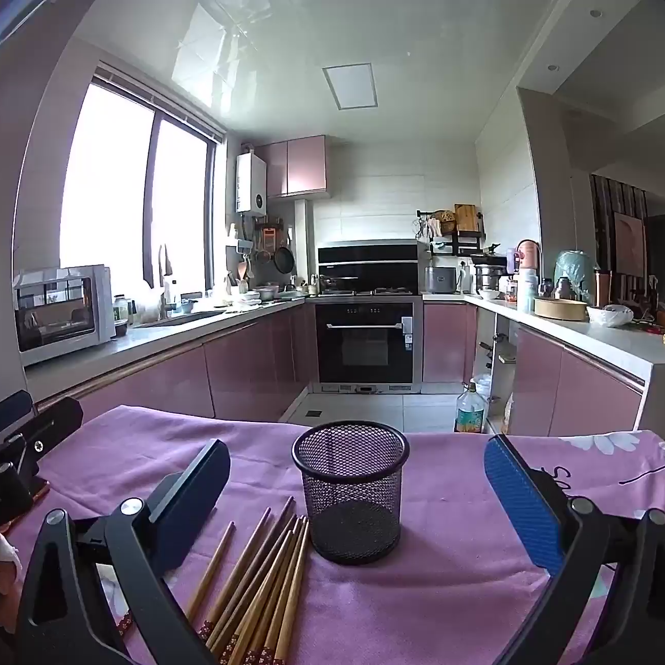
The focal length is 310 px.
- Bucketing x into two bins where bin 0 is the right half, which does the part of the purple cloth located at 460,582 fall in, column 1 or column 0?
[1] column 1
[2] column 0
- 2
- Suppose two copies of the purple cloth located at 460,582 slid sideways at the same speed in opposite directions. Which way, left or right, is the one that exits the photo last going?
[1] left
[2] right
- 1
